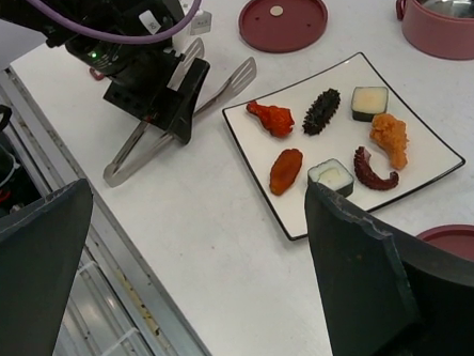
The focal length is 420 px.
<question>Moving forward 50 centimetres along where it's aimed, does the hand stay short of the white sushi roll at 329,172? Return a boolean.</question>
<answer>False</answer>
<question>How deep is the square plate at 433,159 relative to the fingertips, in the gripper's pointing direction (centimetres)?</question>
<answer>20.3 centimetres</answer>
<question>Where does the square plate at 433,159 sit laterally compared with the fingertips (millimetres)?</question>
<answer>Right 253 millimetres</answer>
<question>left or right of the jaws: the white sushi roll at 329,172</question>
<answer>Right</answer>
